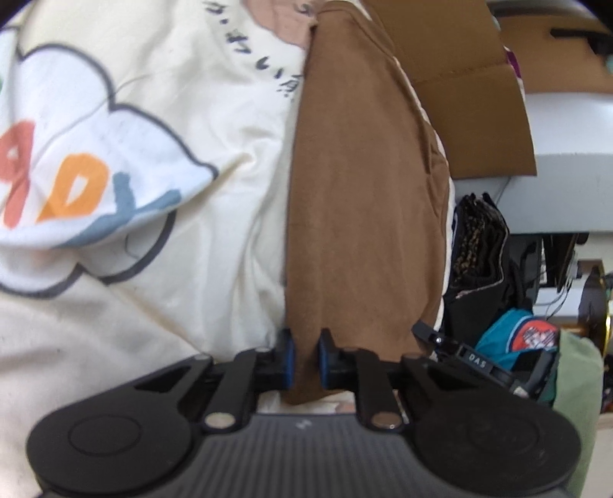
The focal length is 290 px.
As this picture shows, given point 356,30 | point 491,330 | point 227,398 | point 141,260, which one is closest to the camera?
point 227,398

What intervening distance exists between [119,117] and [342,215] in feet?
0.451

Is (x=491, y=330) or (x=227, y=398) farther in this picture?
(x=491, y=330)

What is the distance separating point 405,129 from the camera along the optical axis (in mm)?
254

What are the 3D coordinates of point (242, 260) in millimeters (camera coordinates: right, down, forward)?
(-27, -1, 121)

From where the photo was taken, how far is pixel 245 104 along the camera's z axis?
12.8cm

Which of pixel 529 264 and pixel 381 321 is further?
pixel 529 264

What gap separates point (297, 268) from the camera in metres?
0.146

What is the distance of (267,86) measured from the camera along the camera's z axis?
0.137m

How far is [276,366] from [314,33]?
0.230 m

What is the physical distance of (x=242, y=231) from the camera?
0.119 meters

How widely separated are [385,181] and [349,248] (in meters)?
0.079

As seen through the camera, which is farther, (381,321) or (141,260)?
(381,321)

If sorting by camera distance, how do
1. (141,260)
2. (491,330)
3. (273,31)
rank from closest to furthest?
1. (141,260)
2. (273,31)
3. (491,330)

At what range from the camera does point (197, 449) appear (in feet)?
0.156

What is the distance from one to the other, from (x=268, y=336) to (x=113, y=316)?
0.073 meters

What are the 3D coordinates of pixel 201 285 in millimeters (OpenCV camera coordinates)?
(-41, 9, 108)

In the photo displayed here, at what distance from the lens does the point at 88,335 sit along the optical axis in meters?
0.071

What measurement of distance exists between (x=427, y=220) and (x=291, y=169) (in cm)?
19.2

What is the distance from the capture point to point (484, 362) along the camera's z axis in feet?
0.730

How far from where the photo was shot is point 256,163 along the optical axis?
12.7cm

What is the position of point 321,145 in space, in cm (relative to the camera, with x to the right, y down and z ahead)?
(1.0, -7.3, 16.3)

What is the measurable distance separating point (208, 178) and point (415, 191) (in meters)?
0.222
